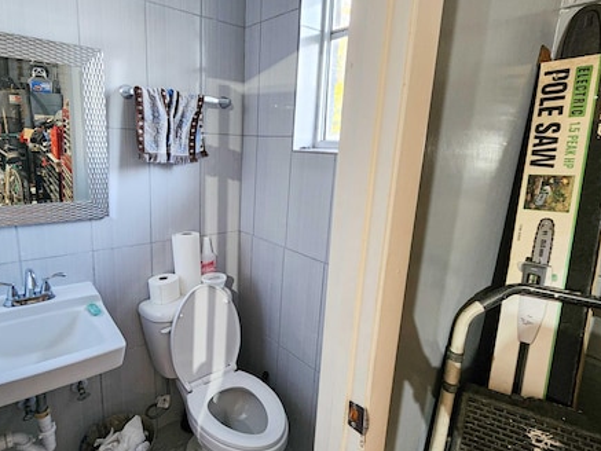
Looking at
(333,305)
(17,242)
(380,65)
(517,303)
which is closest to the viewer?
(380,65)

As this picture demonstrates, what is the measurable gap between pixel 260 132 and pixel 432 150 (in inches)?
49.1

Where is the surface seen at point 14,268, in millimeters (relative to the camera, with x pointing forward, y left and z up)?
(1239, 1133, -172)

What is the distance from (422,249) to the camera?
66 centimetres

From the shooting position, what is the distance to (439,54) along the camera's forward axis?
22.9 inches

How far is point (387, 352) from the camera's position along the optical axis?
0.63m

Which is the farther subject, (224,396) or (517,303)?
(224,396)

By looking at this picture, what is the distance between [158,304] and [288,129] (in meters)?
1.02

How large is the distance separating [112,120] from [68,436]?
1.45 metres

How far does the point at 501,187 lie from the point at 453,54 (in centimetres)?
35

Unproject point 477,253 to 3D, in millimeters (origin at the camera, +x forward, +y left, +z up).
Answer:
(807, -371, -60)

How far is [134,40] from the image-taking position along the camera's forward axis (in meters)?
1.41

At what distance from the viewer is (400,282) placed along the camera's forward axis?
24.1 inches

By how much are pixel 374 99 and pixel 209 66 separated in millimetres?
1388

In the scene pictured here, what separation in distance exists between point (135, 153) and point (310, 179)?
2.63ft

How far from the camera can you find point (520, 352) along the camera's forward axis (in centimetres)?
82

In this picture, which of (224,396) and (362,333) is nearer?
(362,333)

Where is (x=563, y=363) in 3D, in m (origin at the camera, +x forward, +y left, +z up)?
(0.81, -0.54, -0.29)

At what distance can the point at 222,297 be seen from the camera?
1683 mm

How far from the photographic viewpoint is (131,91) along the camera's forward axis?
140 cm

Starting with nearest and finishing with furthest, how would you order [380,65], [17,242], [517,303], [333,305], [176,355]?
[380,65] → [333,305] → [517,303] → [17,242] → [176,355]

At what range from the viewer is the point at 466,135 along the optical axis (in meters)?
0.69

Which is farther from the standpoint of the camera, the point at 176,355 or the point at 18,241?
the point at 176,355
